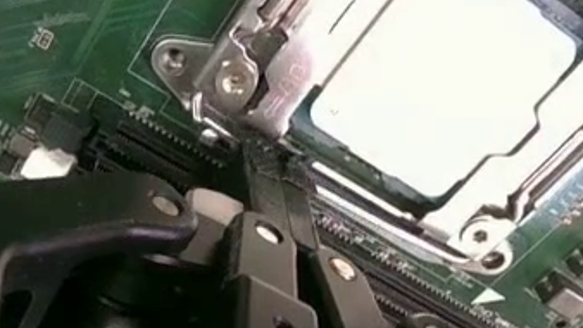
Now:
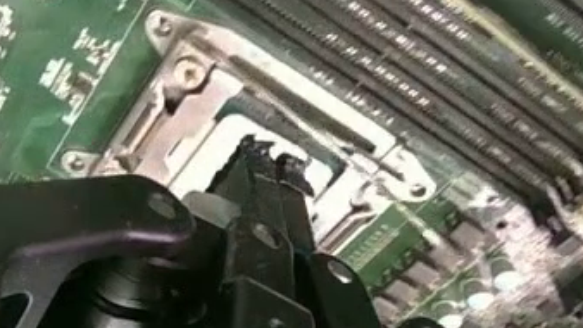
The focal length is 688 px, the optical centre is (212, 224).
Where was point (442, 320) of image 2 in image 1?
out of view
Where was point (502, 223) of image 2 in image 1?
out of view
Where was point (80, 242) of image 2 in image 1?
on the gripper
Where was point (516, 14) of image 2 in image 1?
out of view
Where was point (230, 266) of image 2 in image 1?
on the gripper
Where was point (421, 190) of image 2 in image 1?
out of view
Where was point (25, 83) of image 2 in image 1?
out of view
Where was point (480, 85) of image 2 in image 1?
out of view
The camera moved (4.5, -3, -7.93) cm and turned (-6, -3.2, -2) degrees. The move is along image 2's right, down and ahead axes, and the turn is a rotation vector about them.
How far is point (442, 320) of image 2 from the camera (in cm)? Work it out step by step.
Match in image 1: out of view, so can't triangulate
Depth ≈ 24.0 cm
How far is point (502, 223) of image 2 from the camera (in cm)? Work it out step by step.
Match in image 1: out of view, so can't triangulate
Depth ≈ 22.1 cm
